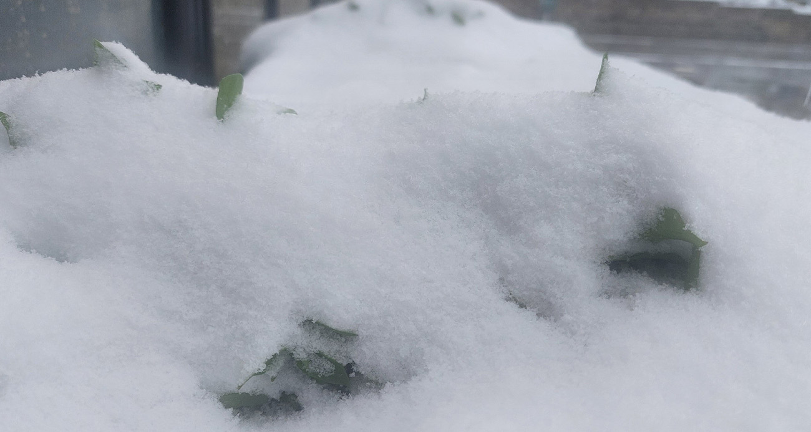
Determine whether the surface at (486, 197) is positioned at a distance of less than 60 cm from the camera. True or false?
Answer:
true
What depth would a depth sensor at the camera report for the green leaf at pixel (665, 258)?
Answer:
around 36.3 cm
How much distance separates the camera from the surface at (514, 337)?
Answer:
around 35.2 cm
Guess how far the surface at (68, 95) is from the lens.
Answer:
around 40.1 cm
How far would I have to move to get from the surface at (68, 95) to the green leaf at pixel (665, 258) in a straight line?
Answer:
around 36.3 cm
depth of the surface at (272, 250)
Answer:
around 36.0 cm
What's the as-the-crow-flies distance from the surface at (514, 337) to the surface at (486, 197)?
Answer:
around 8.2 cm
